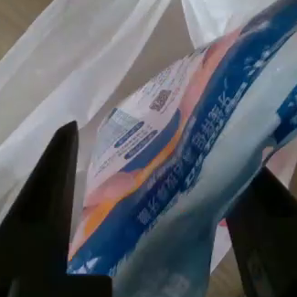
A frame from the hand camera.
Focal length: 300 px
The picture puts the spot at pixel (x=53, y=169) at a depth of 9.5 cm.
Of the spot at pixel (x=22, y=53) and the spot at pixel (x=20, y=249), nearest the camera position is the spot at pixel (x=20, y=249).
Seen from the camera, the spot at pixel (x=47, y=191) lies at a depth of 8.7 cm.
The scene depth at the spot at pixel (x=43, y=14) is 29.2 cm.
